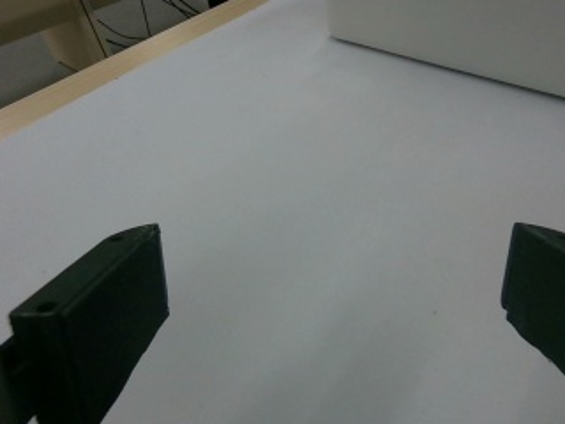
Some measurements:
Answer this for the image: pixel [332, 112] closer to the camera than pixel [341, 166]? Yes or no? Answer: No.
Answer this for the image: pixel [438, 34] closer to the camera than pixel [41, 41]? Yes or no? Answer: Yes.
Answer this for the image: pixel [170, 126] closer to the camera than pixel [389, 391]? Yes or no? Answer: No.
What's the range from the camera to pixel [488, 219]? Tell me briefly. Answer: The camera is 22.5 centimeters from pixel [488, 219].
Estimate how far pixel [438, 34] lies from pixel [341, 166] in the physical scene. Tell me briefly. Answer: 15.8 centimeters
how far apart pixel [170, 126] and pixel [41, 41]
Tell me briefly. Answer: It's about 234.0 centimeters.
